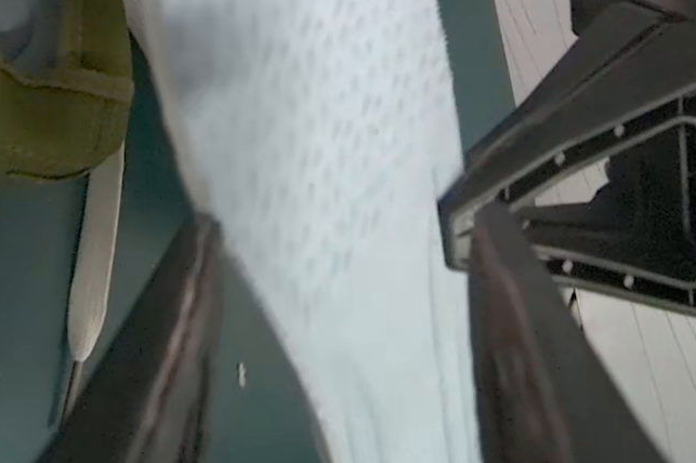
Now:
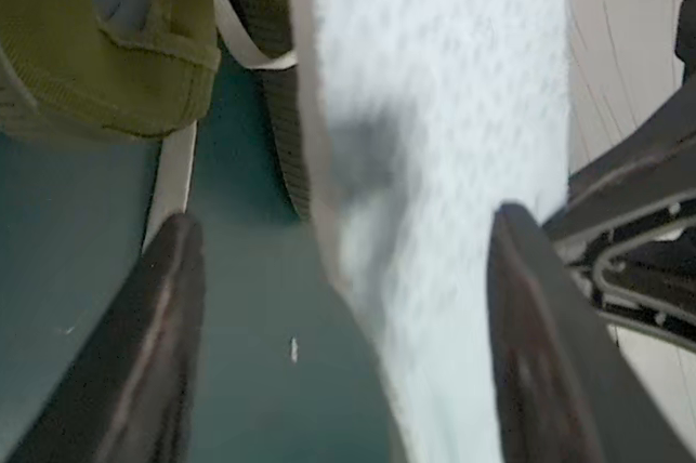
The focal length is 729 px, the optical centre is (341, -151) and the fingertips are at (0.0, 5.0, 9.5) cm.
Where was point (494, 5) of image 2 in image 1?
out of view
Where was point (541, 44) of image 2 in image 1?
[413, 24]
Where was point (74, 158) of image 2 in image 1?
out of view
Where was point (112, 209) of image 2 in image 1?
[38, 255]
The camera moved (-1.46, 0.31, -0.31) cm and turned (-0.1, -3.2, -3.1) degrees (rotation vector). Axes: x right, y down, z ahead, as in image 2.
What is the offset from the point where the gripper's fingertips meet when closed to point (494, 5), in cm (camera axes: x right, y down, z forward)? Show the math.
Match in image 1: out of view, so can't triangulate
Depth by eye: about 12.2 cm
Right of the camera = (x - centre x) * depth / focal length = (494 - 341) * 12.2 / 729 = 2.6 cm
Down from the camera = (y - centre y) * depth / focal length = (5 - (-151)) * 12.2 / 729 = 2.6 cm
From the fingertips = (right, down, depth) - fingertips = (2.6, 2.6, 12.2) - (0.0, 5.0, 9.5) = (2.6, -2.4, 2.7) cm
Is that point where the fingertips would close? no
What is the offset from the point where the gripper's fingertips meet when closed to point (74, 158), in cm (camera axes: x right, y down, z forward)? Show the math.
Match in image 1: out of view, so can't triangulate
Depth by eye: about 22.6 cm
Right of the camera: about -8.3 cm
Down from the camera: about 9.0 cm
From the fingertips = (right, down, depth) - fingertips = (-8.3, 9.0, 22.6) - (0.0, 5.0, 9.5) = (-8.3, 4.0, 13.1) cm
Is that point where the fingertips would close? no
